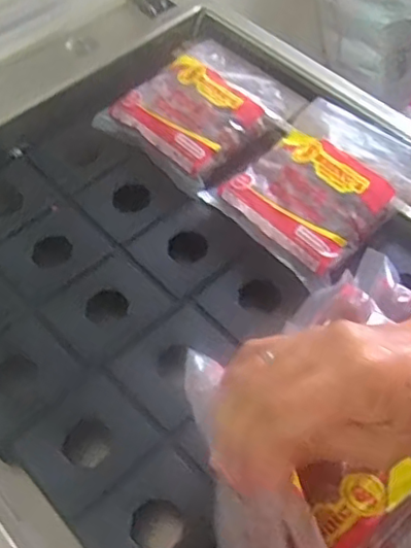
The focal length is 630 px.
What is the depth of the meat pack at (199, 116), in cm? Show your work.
Edges: (93, 125), (306, 101)
Real span ≈ 22.4 cm
Apparent span = sqrt((306 - 93)^2 + (125 - 101)^2) = 214 px
Depth = focal length * real span / apparent span = 630 * 22.4 / 214 = 65.9 cm
